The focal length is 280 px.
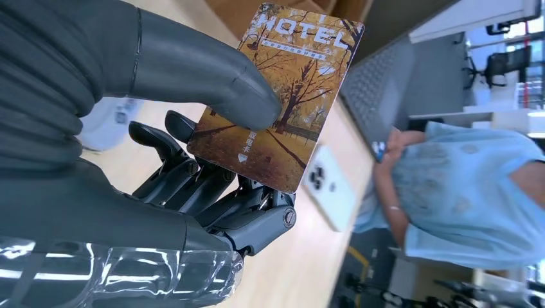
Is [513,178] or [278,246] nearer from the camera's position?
[278,246]

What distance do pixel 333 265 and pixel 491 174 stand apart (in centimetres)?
54.9

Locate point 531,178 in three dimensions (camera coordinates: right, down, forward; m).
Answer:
(0.646, 0.051, 0.680)

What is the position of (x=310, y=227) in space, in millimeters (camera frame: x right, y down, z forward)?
(62, 112, 442)

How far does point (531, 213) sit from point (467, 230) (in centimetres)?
13.6

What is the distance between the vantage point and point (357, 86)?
0.512m

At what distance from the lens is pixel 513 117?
242.3 cm

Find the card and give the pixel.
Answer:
(288,110)

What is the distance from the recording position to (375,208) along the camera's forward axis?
0.894 m

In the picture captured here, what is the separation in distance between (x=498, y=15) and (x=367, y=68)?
0.361m

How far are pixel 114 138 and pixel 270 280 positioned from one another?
0.910ft

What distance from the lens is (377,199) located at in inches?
34.65

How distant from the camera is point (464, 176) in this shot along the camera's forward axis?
75.0 centimetres

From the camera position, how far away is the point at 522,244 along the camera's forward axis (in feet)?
2.055

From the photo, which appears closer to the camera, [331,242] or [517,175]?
[331,242]

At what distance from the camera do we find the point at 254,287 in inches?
14.16

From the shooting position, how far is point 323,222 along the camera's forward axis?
0.468m

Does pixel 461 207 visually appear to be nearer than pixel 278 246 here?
No
